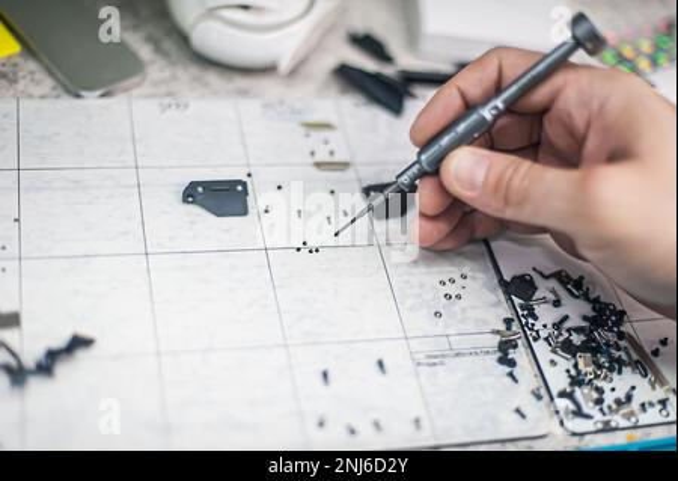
- Work out how long the disassembled phone component at pixel (219, 196) is.
- Roughly 29 mm.
- Ignore everything else; how wide is the disassembled phone component at pixel (219, 196)?
- I'd estimate 16 mm.
- What's the physical length of the precision screwdriver?
- around 138 mm
